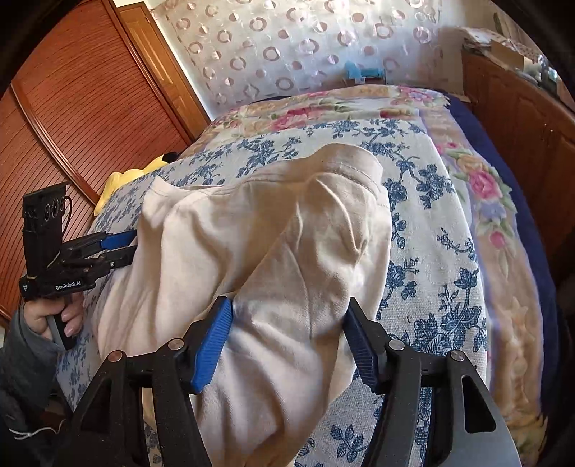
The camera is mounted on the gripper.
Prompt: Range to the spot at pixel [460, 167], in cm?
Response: 45 cm

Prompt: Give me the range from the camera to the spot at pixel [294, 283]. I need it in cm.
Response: 11 cm

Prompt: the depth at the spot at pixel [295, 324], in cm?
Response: 10 cm

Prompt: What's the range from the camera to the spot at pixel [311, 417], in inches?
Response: 3 in

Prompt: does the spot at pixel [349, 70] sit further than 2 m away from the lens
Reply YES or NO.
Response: NO

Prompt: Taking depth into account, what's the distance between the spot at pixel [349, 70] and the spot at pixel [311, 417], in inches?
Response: 75 in

